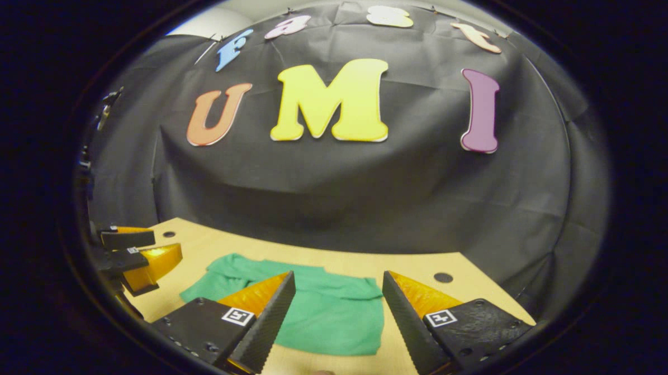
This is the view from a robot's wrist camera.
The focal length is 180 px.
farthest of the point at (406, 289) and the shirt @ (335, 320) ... the shirt @ (335, 320)
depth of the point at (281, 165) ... 0.530 m
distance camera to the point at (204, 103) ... 0.579 m
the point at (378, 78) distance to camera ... 0.427 m
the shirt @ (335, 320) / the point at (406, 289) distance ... 0.221 m
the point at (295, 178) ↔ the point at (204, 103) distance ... 0.647 m
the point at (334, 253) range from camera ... 0.512 m
